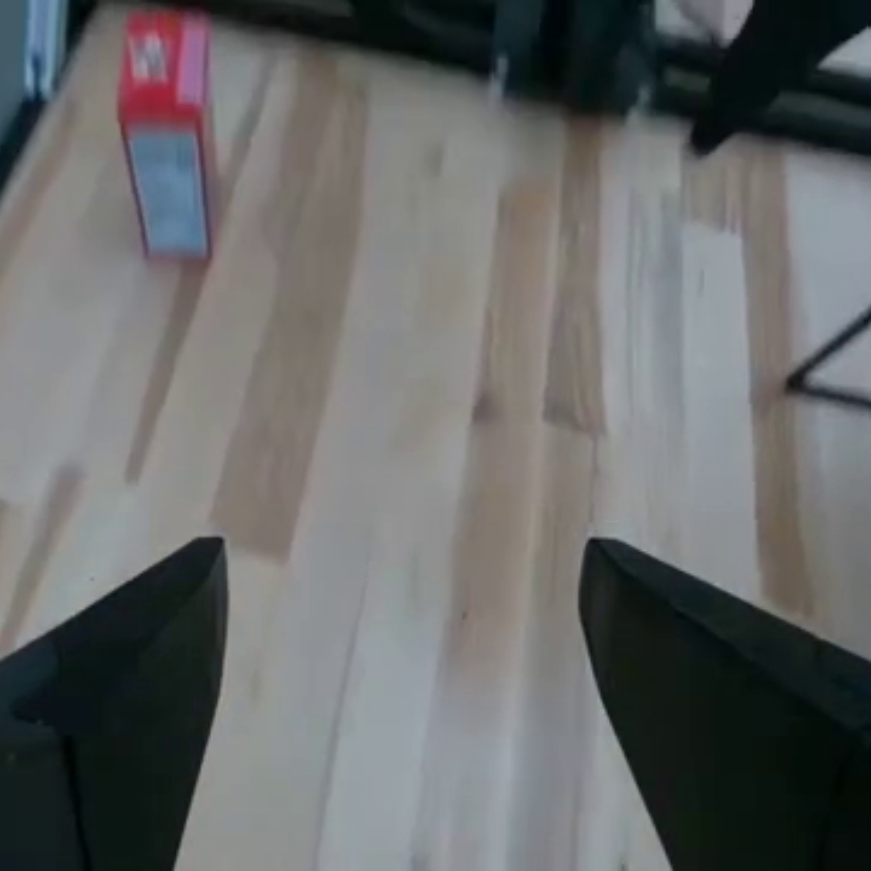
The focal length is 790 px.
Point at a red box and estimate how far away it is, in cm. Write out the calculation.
Pixel: (163, 88)
Endpoints: (124, 136), (209, 134)
Size in the image = sqrt((209 - 124)**2 + (136 - 134)**2) = 85 px
Physical size ~ 4.4 cm
Distance = focal length * physical size / size in the image = 790 * 4.4 / 85 = 40.9 cm
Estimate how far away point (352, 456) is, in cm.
45.3
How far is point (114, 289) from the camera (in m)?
0.487
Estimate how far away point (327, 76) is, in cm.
58.7
